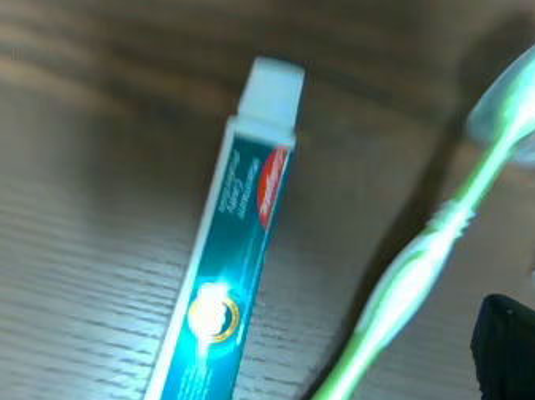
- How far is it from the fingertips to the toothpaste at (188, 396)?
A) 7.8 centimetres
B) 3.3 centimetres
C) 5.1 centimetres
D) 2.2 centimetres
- A
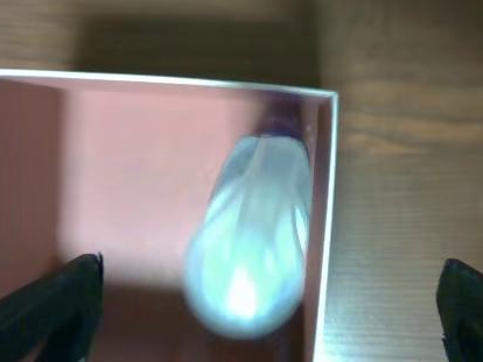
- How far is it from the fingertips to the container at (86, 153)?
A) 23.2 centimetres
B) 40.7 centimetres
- A
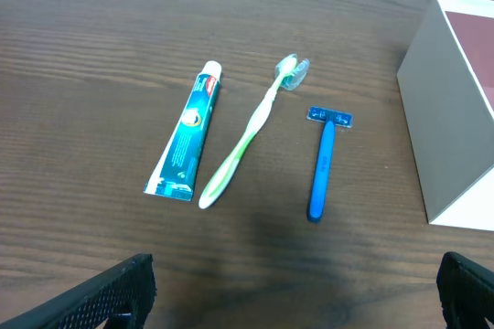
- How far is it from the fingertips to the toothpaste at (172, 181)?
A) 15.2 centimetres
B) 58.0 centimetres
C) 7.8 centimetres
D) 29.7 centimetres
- A
